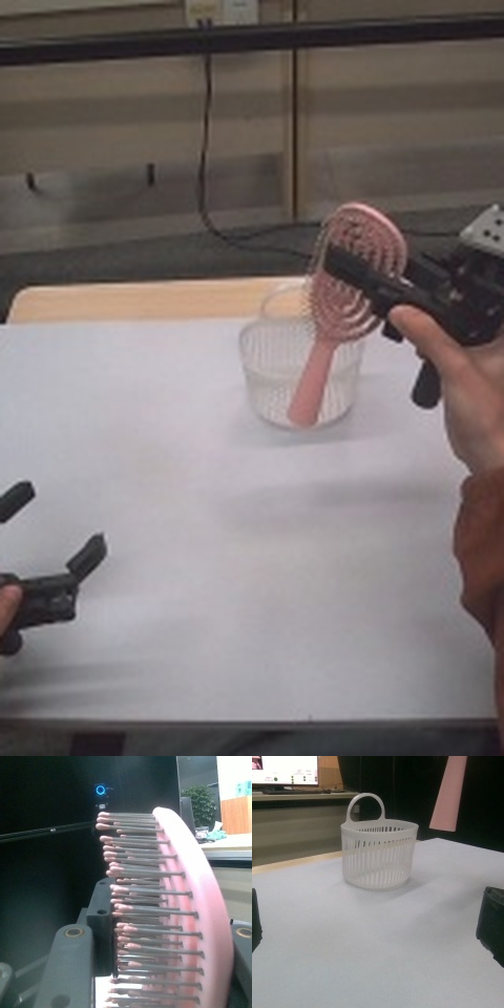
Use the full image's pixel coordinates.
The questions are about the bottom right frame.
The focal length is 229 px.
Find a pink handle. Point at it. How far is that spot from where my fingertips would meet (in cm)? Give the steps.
Where the fingertips would meet: pixel (365, 896), depth ≈ 11.4 cm
Pink handle: pixel (449, 792), depth ≈ 27.1 cm
Forward = object depth - fingertip depth = 27.1 - 11.4 = 15.7 cm
Right of the fingertips ≈ 11.5 cm
Down from the fingertips ≈ -11.5 cm
Straight-line distance = √(forward² + right² + down²) = √(15.7² + 11.5² + (-11.5)²) = 22.6 cm
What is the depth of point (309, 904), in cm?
31.9
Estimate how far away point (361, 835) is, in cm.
32.6
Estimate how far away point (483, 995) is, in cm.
19.0
